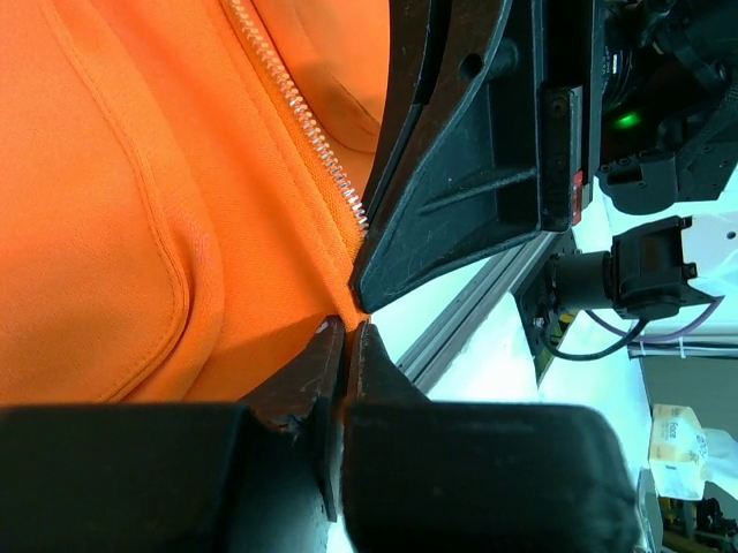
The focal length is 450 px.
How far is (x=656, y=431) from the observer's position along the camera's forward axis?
822mm

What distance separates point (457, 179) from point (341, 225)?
43mm

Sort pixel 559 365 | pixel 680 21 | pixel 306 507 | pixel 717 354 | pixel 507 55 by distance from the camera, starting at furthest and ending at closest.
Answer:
pixel 717 354
pixel 559 365
pixel 680 21
pixel 507 55
pixel 306 507

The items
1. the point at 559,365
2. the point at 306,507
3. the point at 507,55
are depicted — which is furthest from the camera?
the point at 559,365

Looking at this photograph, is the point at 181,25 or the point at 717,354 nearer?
the point at 181,25

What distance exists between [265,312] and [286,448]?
0.114 metres

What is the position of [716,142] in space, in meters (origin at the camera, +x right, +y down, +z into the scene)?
(0.170, -0.068, 0.218)

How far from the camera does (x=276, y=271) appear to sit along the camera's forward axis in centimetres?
15.3

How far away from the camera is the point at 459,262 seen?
15.5 cm

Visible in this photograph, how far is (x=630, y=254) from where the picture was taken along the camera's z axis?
433 millimetres

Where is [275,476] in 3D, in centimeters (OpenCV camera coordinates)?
(-1.1, 2.2, 5.1)

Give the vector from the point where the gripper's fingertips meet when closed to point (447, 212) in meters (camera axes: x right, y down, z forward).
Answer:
(0.032, -0.039, 0.002)

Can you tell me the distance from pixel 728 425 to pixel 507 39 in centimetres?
97.6

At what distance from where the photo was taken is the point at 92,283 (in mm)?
154

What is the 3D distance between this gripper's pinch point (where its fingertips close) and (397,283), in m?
0.023

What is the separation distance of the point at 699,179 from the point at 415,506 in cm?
27.3

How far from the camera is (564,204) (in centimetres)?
16.2

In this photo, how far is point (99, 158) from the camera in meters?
0.159

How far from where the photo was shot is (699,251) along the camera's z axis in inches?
15.10

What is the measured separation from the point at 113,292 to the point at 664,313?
0.446 m

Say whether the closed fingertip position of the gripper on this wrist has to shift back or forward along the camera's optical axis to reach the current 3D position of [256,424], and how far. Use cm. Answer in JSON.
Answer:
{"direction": "back", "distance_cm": 10.8}

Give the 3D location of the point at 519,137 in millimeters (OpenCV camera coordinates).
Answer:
(52, -50, 156)

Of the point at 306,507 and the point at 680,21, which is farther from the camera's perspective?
the point at 680,21

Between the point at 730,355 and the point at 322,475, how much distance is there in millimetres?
843

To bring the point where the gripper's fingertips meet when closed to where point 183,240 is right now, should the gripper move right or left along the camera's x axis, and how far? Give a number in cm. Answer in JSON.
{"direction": "left", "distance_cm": 6.2}

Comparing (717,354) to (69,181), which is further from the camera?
(717,354)

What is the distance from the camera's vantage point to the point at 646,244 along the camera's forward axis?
0.421 metres
